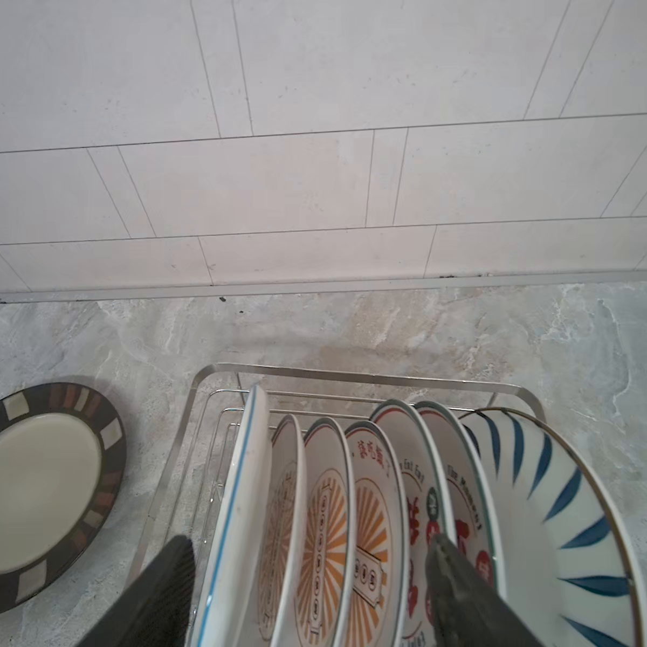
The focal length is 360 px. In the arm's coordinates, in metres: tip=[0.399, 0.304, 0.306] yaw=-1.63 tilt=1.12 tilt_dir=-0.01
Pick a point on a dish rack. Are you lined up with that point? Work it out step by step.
Dish rack: pixel (195, 479)
Going straight down, the gripper lands at: (337, 616)
Offset right in the image ≈ -0.148 m
Offset up in the image ≈ 0.112 m
Image right, in the arm's axes = (cos(yaw), sin(yaw)) = (cos(-1.63), sin(-1.63)) = (-0.059, -0.998)
Image up, in the arm's axes = (-sin(yaw), cos(yaw)) = (0.998, -0.059)
Move = offset right × image right + offset up × image up = -0.148 × (-0.059, -0.998) + 0.112 × (0.998, -0.059) = (0.121, 0.141) m
New position = tip + move = (0.399, 0.304) + (0.121, 0.141) = (0.520, 0.445) m
Distance to move = √(0.121² + 0.141²) = 0.186 m
Lined up (within 0.02 m)? 0.186 ≥ 0.02, so no
